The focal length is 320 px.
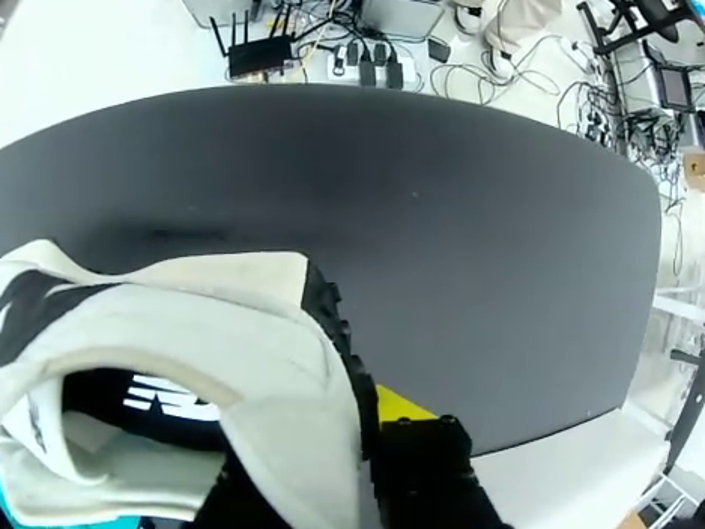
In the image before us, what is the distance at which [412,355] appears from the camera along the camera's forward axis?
0.30 meters

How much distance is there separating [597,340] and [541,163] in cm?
25.2

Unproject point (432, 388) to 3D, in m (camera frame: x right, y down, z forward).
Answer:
(0.083, 0.128, 0.304)

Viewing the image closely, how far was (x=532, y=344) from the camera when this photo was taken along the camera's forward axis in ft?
1.02

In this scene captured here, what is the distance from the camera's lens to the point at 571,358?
32.5 cm

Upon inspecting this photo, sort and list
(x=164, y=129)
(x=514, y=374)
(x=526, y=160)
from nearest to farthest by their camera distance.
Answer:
(x=164, y=129), (x=526, y=160), (x=514, y=374)

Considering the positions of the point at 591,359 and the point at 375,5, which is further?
the point at 375,5

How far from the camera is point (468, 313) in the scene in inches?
11.66

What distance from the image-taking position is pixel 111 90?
0.87 meters

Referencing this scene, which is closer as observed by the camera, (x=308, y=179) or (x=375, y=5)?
(x=308, y=179)

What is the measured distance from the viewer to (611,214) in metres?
0.30

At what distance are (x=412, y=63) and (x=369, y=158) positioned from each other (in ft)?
2.66

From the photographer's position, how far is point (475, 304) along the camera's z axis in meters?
0.30

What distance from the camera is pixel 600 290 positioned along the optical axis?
31.7cm

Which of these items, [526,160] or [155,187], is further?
[526,160]

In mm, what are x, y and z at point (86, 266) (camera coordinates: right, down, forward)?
(-281, -1, 247)

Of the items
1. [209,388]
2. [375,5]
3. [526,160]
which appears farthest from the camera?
[375,5]

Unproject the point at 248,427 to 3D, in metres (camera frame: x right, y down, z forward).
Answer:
(-0.024, 0.038, 0.064)

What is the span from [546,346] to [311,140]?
33.8 centimetres

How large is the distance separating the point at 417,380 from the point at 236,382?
0.26 meters

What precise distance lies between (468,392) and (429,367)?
6.3cm

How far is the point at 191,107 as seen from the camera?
243 mm

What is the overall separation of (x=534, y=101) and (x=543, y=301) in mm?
1168
